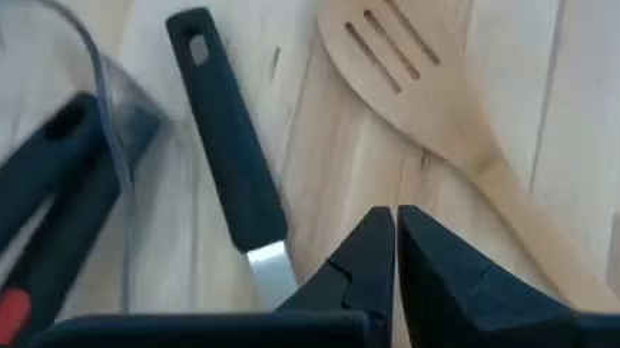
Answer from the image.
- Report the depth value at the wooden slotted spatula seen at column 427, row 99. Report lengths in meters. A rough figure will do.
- 0.22 meters.
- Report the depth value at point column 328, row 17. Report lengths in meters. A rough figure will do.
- 0.23 meters.
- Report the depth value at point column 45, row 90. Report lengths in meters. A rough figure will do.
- 0.25 meters.
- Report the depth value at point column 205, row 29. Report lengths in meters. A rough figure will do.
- 0.22 meters.
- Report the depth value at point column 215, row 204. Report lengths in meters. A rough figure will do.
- 0.24 meters.
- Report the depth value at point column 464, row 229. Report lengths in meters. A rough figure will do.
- 0.22 meters.
